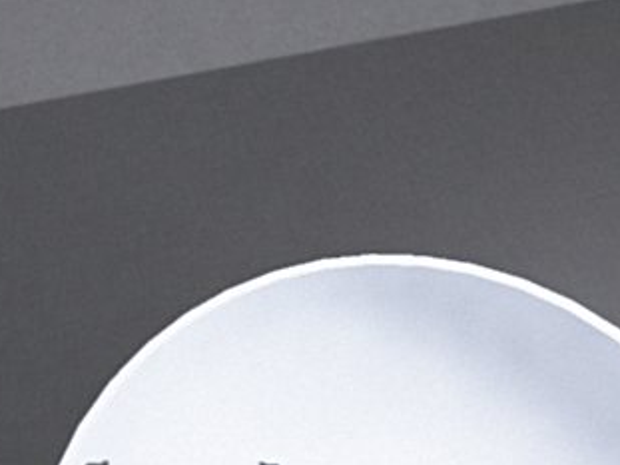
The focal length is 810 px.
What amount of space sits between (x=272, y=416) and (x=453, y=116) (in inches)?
7.19

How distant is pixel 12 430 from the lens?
11.01 inches

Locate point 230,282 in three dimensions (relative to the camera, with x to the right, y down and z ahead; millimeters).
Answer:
(-32, 20, 320)

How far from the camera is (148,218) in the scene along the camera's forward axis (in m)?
0.347

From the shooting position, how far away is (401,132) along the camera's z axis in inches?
14.75

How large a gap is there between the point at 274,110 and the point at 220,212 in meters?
0.070

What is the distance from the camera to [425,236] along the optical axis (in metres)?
0.331

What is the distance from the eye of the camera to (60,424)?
0.920ft

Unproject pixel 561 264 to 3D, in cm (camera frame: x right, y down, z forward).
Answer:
(9.6, 1.2, 31.7)

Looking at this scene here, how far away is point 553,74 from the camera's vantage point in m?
0.396

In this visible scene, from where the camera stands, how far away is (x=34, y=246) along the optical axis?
34.0 centimetres

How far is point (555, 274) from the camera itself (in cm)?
31.4
